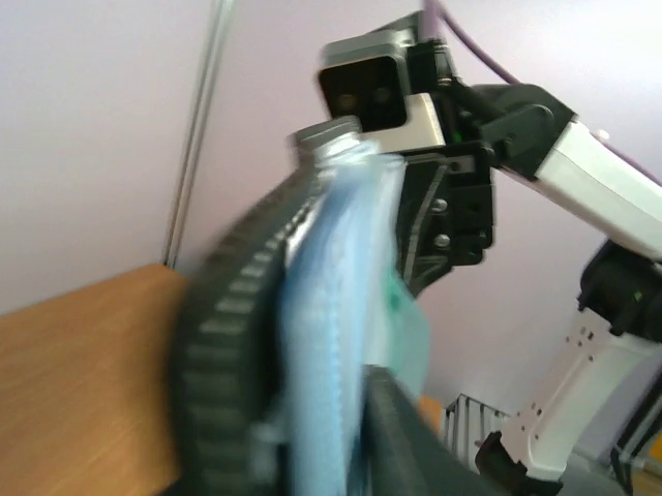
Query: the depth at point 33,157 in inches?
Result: Looks like 23.4 inches.
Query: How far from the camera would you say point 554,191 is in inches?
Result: It's roughly 12.7 inches from the lens.
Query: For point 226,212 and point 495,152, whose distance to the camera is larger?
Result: Point 226,212 is further.
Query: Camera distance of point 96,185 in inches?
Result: I'd say 28.2 inches.
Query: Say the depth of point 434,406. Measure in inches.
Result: Looks like 30.1 inches.
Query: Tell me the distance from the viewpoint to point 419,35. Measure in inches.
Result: 8.2 inches.
